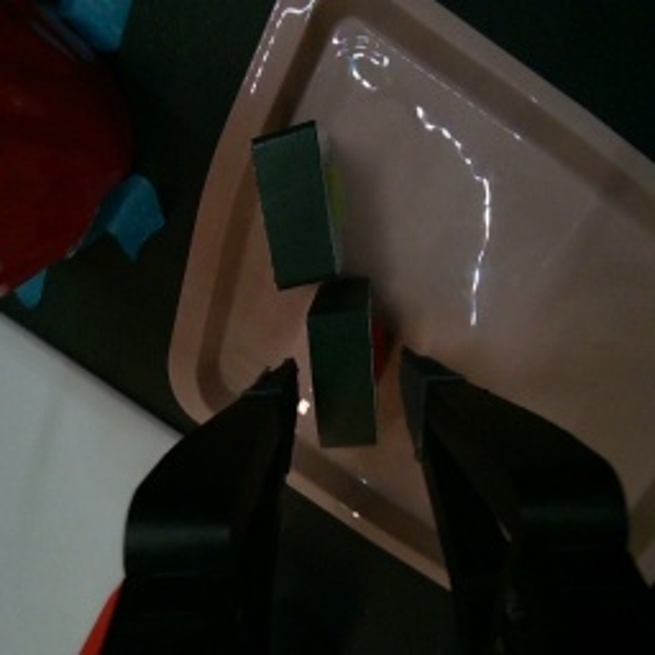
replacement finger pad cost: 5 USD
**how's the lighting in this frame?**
Dim, with bright glare on the tray

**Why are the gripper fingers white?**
They aren't white, the gripper fingers are black.

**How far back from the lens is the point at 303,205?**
12.6 centimetres

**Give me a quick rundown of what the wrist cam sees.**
Two dark green blocks sit on a glossy pinkish-brown tray, with black gripper fingers on either side of the nearer block. A red rounded object with blue pieces around it is at the upper left, and a white surface is at the lower left. The background is dark.

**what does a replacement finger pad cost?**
5 USD

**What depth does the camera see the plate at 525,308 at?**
15.5 centimetres

